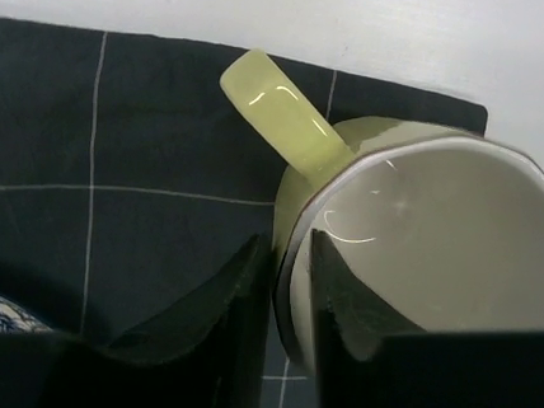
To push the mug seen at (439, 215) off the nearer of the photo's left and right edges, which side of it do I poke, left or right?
left
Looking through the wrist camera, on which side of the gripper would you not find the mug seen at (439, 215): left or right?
left
